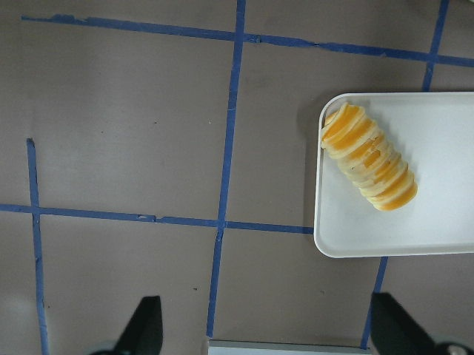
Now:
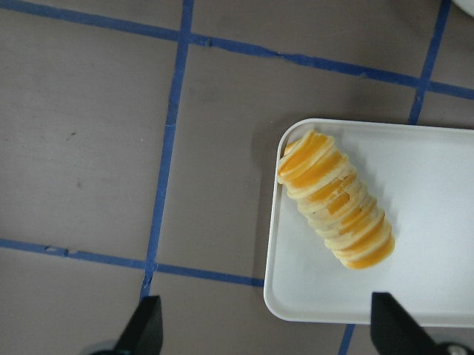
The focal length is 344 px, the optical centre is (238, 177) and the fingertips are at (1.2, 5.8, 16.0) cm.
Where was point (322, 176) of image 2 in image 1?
[357, 138]
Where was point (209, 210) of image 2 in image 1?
[265, 175]
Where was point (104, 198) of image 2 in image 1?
[181, 172]
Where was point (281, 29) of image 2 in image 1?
[316, 24]
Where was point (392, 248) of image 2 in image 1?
[416, 192]
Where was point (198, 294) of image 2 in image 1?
[261, 244]
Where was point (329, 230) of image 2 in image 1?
[365, 181]
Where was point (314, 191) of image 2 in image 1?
[352, 150]
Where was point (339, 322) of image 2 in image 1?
[375, 255]
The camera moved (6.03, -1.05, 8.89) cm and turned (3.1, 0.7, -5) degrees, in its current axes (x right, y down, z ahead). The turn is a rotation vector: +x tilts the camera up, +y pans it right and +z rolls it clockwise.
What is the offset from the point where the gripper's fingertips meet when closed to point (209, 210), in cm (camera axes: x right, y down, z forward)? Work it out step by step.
Match in image 1: (265, 175)
Lens distortion: small
With the camera's turn undone = (265, 175) rotated by (-3.1, -0.7, 5) degrees = (260, 196)
Disparity in x = 260 - 209 = 51 px
Pixels from centre = 260 - 238 = 22 px
Depth = (focal length * move right - pixels from centre * move ahead) / disparity = (344 * 6.03 - 22 * 8.89) / 51 = (2074.32 - 195.58) / 51 = 1878.74 / 51 = 36.8 cm
Right of the camera = (x - centre x) * depth / focal length = (209 - 238) * 36.8 / 344 = -3.1 cm
Down from the camera = (y - centre y) * depth / focal length = (210 - 177) * 36.8 / 344 = 3.5 cm
From the fingertips = (right, down, depth) - fingertips = (-3.1, 3.5, 36.8) - (1.2, 5.8, 16.0) = (-4.3, -2.3, 20.8) cm
Between the fingers? no
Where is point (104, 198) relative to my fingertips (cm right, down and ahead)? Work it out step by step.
Match in image 1: (181, 172)
Lens distortion: small
With the camera's turn undone = (181, 172) rotated by (-3.1, -0.7, 5) degrees = (177, 185)
Disparity in x = 177 - 104 = 73 px
Pixels from centre = 177 - 238 = -61 px
Depth = (focal length * move right - pixels from centre * move ahead) / disparity = (344 * 6.03 - (-61) * 8.89) / 73 = (2074.32 - (-542.29)) / 73 = 2616.61 / 73 = 35.8 cm
Right of the camera = (x - centre x) * depth / focal length = (104 - 238) * 35.8 / 344 = -13.9 cm
Down from the camera = (y - centre y) * depth / focal length = (198 - 177) * 35.8 / 344 = 2.2 cm
From the fingertips = (right, down, depth) - fingertips = (-13.9, 2.2, 35.8) - (1.2, 5.8, 16.0) = (-15.1, -3.6, 19.8) cm
Between the fingers? no
